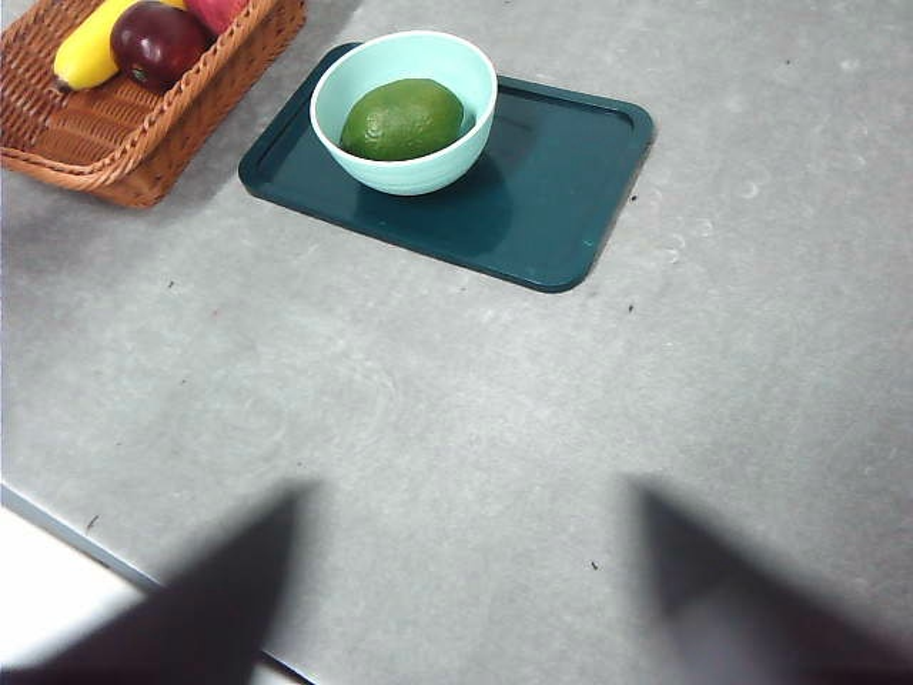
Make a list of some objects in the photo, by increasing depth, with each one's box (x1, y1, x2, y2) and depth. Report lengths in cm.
- light turquoise bowl: [310, 30, 498, 196], 43.6 cm
- dark green tray: [238, 44, 653, 293], 43.8 cm
- dark red apple: [111, 0, 211, 93], 47.3 cm
- yellow banana: [53, 0, 185, 90], 49.6 cm
- brown wicker basket: [0, 0, 305, 207], 49.8 cm

